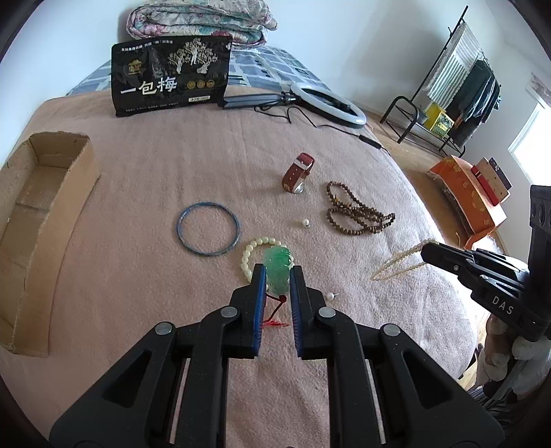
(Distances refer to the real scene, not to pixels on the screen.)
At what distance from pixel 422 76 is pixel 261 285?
258.5 centimetres

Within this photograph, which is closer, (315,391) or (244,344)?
(244,344)

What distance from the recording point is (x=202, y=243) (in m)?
0.215

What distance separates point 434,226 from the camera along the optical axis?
15.52 inches

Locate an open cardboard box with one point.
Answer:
[41, 207]

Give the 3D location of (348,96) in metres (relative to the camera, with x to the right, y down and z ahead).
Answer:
(0.681, -1.136, 1.685)

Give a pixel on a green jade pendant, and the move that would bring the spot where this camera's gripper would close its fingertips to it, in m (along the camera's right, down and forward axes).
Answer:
(277, 267), offset (0.001, -0.007, -0.015)

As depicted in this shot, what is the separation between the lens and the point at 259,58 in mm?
797

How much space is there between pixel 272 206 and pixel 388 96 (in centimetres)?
222.5

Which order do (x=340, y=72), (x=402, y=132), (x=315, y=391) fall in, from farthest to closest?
(x=402, y=132), (x=340, y=72), (x=315, y=391)

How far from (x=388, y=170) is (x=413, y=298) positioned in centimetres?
31.3

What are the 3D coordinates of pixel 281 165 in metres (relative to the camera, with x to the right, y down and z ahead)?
(0.008, -0.082, 0.329)

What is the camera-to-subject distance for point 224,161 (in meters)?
0.296

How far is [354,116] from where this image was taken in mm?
510

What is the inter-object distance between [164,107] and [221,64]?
14.2 centimetres

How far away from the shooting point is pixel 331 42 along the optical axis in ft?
3.964

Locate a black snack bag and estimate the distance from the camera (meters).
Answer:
(170, 78), 0.300 meters

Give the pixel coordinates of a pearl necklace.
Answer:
(399,264)

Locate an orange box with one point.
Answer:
[472, 196]

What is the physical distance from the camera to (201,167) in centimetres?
27.7

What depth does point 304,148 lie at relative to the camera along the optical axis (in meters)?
0.382

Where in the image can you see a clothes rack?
(458,93)

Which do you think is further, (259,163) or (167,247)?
(259,163)
